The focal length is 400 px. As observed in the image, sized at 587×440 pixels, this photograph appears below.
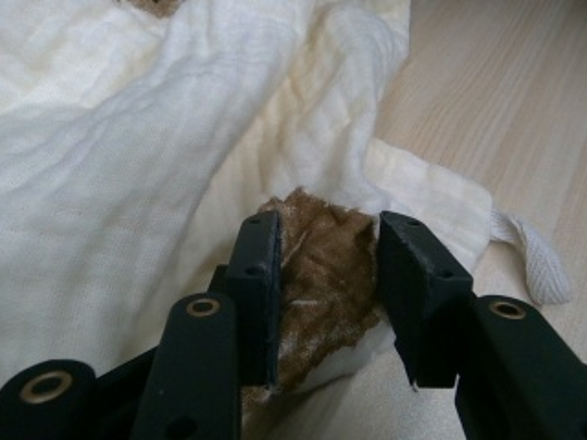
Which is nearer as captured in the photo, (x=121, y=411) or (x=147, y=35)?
(x=121, y=411)

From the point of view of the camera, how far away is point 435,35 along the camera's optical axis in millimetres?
173

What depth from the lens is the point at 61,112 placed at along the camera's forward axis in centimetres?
10.8

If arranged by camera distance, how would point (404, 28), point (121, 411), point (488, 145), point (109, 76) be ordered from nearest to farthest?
point (121, 411)
point (109, 76)
point (488, 145)
point (404, 28)

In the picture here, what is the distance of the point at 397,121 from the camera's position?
0.15 meters

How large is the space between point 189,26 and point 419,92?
0.289 feet

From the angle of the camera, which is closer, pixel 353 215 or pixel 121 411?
pixel 121 411

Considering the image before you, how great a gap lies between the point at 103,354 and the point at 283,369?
0.128 ft

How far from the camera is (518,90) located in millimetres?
162

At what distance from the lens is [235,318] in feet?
0.21

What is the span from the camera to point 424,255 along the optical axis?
2.96 inches

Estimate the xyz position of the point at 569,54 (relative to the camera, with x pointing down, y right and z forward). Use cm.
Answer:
(-7.5, 12.4, 17.7)

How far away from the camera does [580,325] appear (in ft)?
0.38

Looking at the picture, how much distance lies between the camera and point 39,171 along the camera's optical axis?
0.357 feet

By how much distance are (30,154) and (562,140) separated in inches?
6.98

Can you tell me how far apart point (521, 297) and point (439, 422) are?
46mm

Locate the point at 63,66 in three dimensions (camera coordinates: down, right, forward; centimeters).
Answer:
(-4.4, -6.6, 11.3)

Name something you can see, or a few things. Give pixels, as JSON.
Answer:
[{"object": "cloth", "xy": [90, 184]}]
